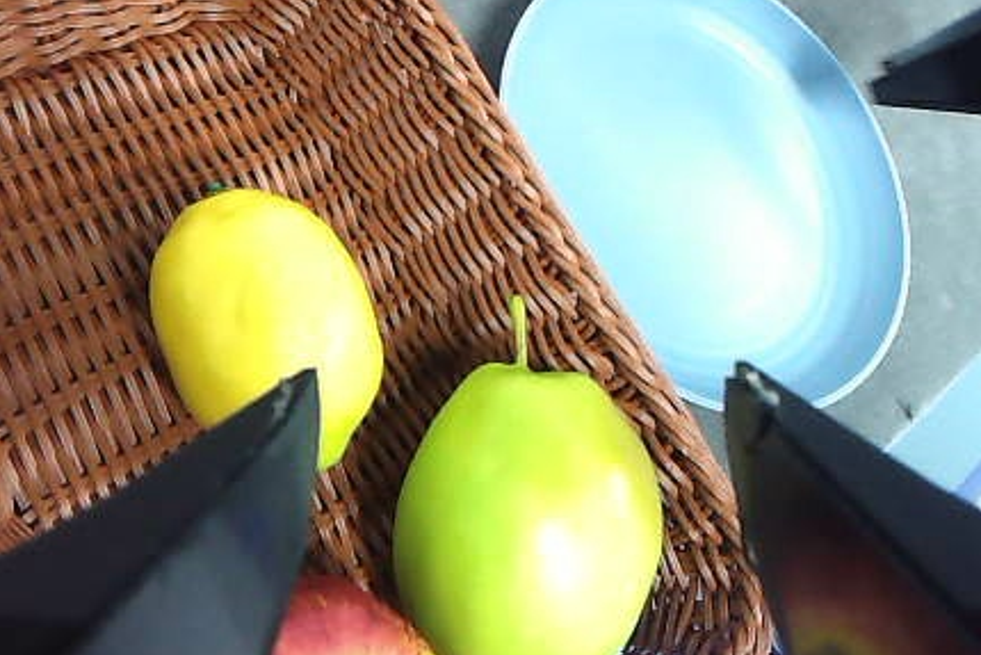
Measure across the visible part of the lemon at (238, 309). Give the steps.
Actual span ≈ 6.6 cm
Edge pixels: (151, 276), (384, 364)
Apparent span = sqrt((384 - 151)^2 + (364 - 276)^2) = 249 px
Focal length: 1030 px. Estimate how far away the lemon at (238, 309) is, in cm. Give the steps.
Distance = focal length * actual span / apparent span = 1030 * 6.6 / 249 = 27.3 cm
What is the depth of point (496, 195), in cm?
32.5
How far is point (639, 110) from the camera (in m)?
0.440
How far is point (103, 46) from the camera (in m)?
0.327
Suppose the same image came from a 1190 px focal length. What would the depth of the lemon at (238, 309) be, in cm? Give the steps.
Distance = focal length * actual span / apparent span = 1190 * 6.6 / 249 = 31.5 cm
